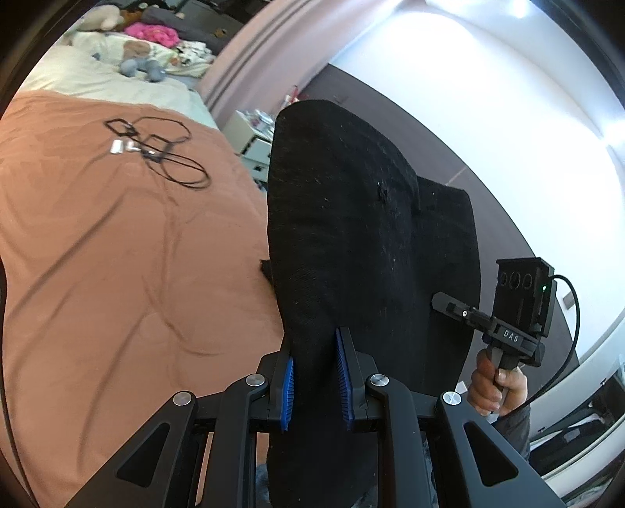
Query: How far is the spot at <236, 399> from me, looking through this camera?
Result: It's 6.5 cm away.
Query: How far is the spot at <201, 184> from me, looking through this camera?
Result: It's 56.0 cm away.
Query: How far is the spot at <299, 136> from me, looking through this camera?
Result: It's 10.2 cm away.
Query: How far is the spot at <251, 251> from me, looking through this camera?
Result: It's 55.7 cm away.
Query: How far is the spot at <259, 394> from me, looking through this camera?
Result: It's 7.1 cm away.
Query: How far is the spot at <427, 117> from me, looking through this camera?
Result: It's 114.0 cm away.
